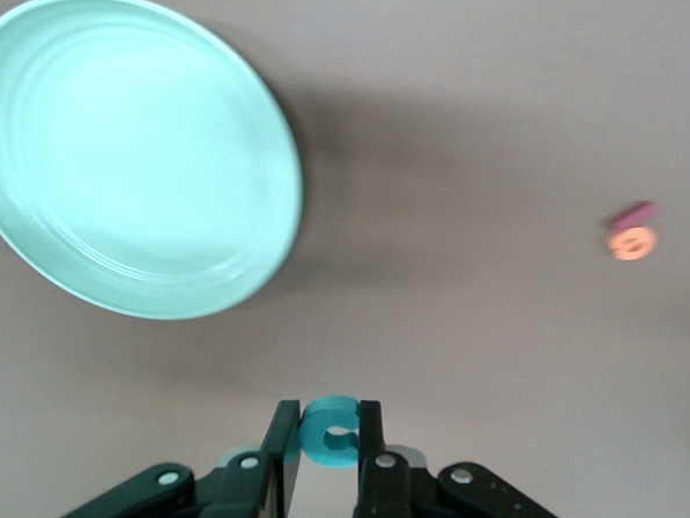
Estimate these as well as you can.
Given 10 cm, is the green plate @ x=133, y=148 nearer the camera than that? -> No
Of the two, the spot at pixel x=329, y=281 and the spot at pixel x=329, y=461, which is closest to the camera? -> The spot at pixel x=329, y=461
Depth of the spot at pixel x=287, y=59 from the viewer? [centimetres] -> Approximately 25.9 cm
Estimate how far from the lens the spot at pixel x=666, y=416 is. [centimetres] -> Approximately 38.1 cm
Can you estimate how far the spot at pixel x=287, y=59 is from the green plate @ x=133, y=148? [centimetres] -> Approximately 11.1 cm
Please determine how far apart the spot at pixel x=329, y=461 and the spot at pixel x=659, y=186 are. [centimetres] -> Approximately 28.0 cm
Depth to the spot at pixel x=464, y=88, please. [centimetres] -> Approximately 26.4 cm
The spot at pixel x=659, y=186 closer than 36 cm to the lens? -> Yes
